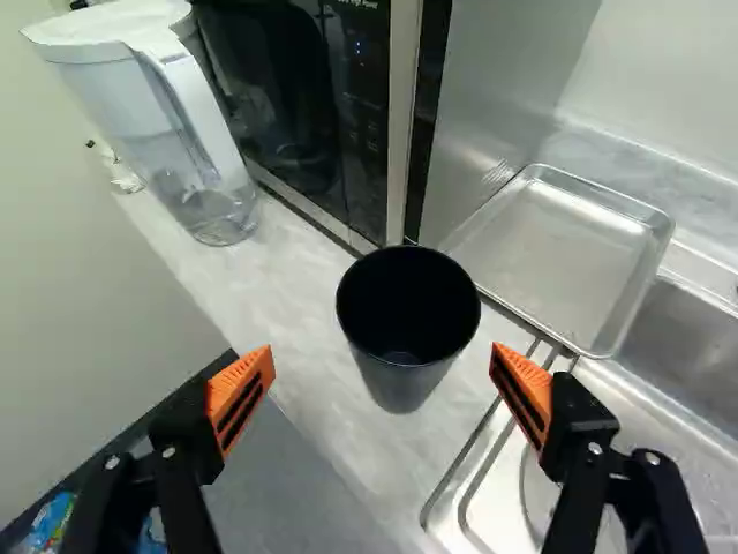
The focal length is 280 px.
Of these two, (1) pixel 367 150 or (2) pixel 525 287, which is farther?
(2) pixel 525 287

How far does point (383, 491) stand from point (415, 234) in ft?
0.830

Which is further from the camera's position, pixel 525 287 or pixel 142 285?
pixel 142 285

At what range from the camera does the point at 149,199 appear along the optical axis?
49.3 centimetres

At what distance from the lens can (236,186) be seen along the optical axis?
29.9 cm

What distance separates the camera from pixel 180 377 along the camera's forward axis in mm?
1092

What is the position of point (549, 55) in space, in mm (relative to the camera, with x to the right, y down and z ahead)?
(191, -262, 302)

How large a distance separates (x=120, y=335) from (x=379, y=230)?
95.5 cm

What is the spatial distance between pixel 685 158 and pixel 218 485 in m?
1.458

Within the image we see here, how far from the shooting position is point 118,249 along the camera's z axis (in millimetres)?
695

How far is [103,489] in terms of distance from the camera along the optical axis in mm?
90

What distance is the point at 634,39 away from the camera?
0.363 m

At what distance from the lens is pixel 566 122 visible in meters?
0.462

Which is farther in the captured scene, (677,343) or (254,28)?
(677,343)

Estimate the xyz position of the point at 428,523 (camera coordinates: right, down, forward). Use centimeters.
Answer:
(4.2, 20.3, 23.7)

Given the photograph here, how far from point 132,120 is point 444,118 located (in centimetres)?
29.4

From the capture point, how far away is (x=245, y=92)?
1.087ft

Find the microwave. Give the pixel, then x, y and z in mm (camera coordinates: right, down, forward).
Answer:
(368, 150), at (-10, -121, 241)
